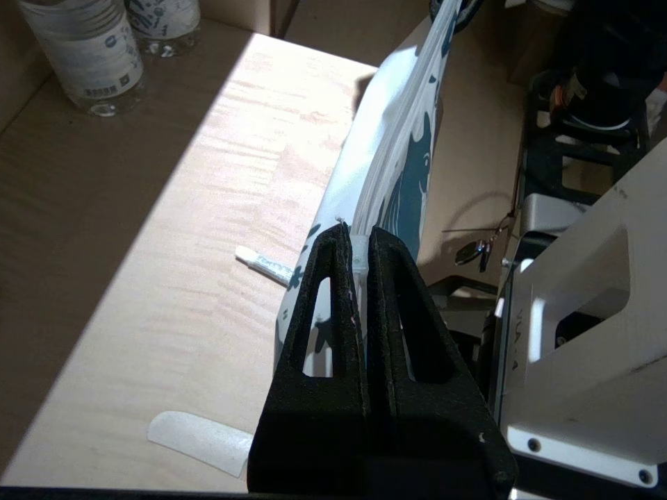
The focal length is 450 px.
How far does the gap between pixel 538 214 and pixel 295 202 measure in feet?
0.968

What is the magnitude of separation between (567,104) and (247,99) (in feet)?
1.320

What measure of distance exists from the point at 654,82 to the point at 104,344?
613mm

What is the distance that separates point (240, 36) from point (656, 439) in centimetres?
50.7

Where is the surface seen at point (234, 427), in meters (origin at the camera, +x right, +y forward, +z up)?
(-0.065, 0.292, -0.117)

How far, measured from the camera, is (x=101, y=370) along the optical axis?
29.6 centimetres

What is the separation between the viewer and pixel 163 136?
391 millimetres

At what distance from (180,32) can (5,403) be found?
1.106ft

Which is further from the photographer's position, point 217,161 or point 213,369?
point 217,161

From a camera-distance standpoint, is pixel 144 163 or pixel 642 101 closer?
pixel 144 163

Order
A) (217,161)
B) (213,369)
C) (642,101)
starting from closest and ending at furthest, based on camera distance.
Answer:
(213,369), (217,161), (642,101)

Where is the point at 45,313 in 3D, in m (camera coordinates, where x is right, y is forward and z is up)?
(-0.203, 0.308, -0.045)

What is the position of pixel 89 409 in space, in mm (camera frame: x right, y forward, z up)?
(-158, 284, -103)

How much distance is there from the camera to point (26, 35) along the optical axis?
1.208 feet

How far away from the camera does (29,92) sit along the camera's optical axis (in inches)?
15.31

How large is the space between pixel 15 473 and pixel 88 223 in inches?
6.96

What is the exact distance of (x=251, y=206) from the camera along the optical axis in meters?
0.370

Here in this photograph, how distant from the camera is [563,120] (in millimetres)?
575

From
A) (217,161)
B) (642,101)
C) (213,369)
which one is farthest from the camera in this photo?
(642,101)

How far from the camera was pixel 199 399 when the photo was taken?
0.297m

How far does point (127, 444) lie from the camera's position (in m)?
0.278

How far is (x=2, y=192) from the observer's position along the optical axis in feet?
1.141
